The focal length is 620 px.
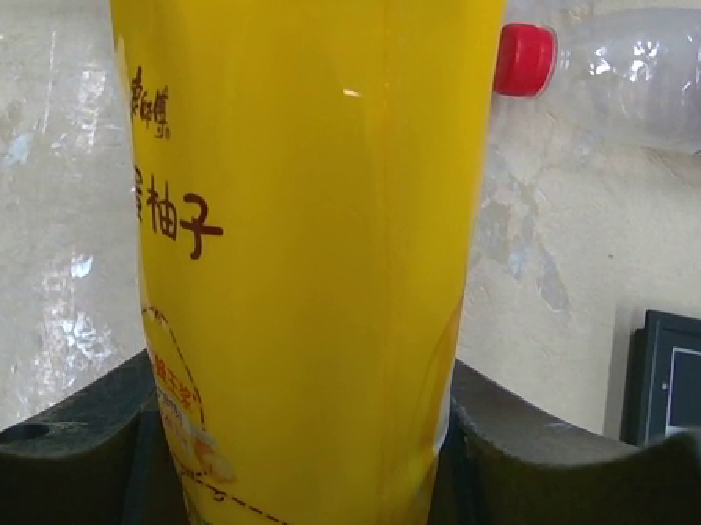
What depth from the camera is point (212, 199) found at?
0.200 feet

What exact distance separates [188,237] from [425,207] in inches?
0.99

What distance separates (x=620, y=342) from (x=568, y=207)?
0.07 m

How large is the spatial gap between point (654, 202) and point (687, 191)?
2.1 cm

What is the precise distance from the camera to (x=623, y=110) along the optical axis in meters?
0.29

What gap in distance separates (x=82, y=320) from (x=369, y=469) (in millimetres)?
218

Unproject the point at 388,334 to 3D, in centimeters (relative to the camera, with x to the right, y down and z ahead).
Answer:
(0.4, 0.8, 7.1)

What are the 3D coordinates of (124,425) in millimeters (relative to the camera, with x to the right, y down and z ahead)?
(-28, 20, 75)

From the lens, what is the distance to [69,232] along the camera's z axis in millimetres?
263

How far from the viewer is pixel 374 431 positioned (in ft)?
0.25

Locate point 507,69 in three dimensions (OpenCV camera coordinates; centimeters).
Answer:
(6.9, -8.5, 27.5)

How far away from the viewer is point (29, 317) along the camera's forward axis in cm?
25.6

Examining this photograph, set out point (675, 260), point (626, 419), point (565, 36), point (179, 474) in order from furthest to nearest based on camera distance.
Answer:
point (675, 260), point (626, 419), point (565, 36), point (179, 474)

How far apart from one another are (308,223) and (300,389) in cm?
2.0

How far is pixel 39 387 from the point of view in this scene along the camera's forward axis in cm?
25.5

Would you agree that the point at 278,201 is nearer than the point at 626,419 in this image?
Yes

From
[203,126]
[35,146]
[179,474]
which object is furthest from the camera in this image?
[35,146]

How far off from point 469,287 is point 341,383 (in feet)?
0.77

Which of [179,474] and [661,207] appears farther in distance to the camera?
[661,207]

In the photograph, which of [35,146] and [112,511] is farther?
[35,146]

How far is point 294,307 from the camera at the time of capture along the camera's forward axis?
6.6 centimetres

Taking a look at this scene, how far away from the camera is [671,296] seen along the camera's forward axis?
0.32m

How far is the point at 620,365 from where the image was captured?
0.31m
